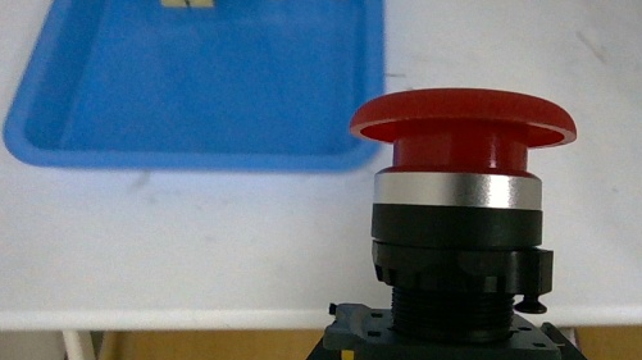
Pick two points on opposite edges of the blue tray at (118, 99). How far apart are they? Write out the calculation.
Physical size: about 26.6 cm
Opposite edges: (41, 33), (382, 33)
Size in pixels = 382 - 41 = 341 px
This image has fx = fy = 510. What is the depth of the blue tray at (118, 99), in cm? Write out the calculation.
Depth = focal length * physical size / size in pixels = 510 * 26.6 / 341 = 39.8 cm
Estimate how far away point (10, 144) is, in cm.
34.9
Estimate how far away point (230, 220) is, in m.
0.362
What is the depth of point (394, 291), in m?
0.085
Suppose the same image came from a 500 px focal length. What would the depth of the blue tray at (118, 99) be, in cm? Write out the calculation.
Depth = focal length * physical size / size in pixels = 500 * 26.6 / 341 = 39.0 cm
